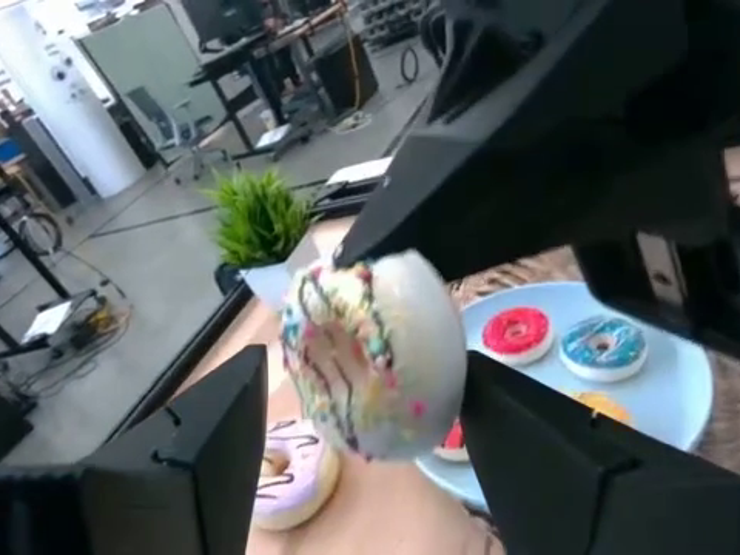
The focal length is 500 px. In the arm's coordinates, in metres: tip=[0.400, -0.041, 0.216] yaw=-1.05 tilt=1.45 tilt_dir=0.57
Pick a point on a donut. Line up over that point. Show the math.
Donut: at (373, 347)
Going straight down, the gripper lands at: (367, 372)
Error right in the picture ≈ 0.004 m
Error up in the picture ≈ -0.009 m, after correcting for the viewing angle (in raw pixels, the point is above the landing spot)
Picture right, in the arm's axes = (cos(yaw), sin(yaw)) = (cos(-1.05), sin(-1.05)) = (0.498, -0.867)
Picture up, in the arm's axes = (-sin(yaw), cos(yaw)) = (0.867, 0.498)
Move = error right * picture right + error up * picture up = 0.004 * (0.498, -0.867) + (-0.009) * (0.867, 0.498) = (-0.006, -0.008) m
New position = tip + move = (0.400, -0.041) + (-0.006, -0.008) = (0.394, -0.049) m
Distance to move = sqrt((-0.006)^2 + (-0.008)^2) = 0.010 m
Lined up already (within 0.02 m)? 0.010 < 0.02, so yes
